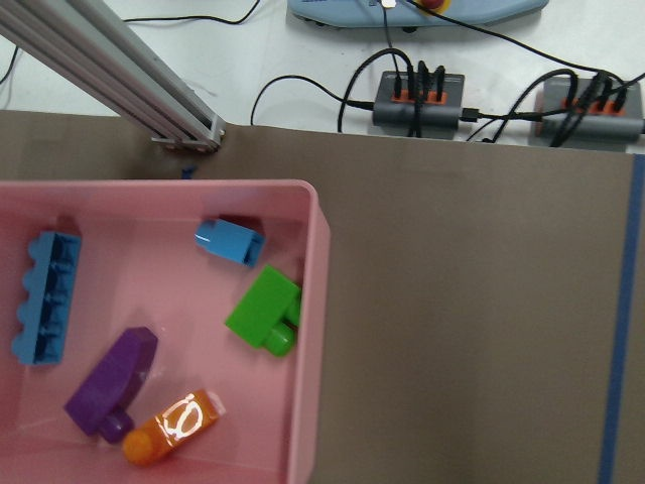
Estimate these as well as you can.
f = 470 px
### Looking at this photo, what's the depth of the surface at <301, 118>?
(A) 5.4 inches
(B) 11.0 inches
(C) 22.4 inches
(D) 45.7 inches
C

### Along the viewing direction, how far away is the surface at <480, 234>?
(A) 15.8 inches
(B) 10.3 inches
A

### Which is farther from the spot the photo was taken from, the surface at <342, 183> or the surface at <318, 293>?
(A) the surface at <342, 183>
(B) the surface at <318, 293>
A

### The surface at <365, 264> — depth?
(A) 16.4 inches
(B) 117.6 inches
(C) 31.6 inches
(D) 61.0 inches
A

### camera to the surface at <517, 399> distance pls
(A) 14.7 inches
(B) 24.7 inches
(C) 41.6 inches
(D) 70.0 inches
A

### In three-dimensional space, how far apart are the surface at <517, 399> and the surface at <342, 183>?
(A) 6.6 inches
(B) 3.3 inches
(C) 9.3 inches
(D) 4.6 inches
C

### Quick one: depth of the surface at <15, 186>?
(A) 55.7 inches
(B) 106.3 inches
(C) 29.2 inches
(D) 15.3 inches
D

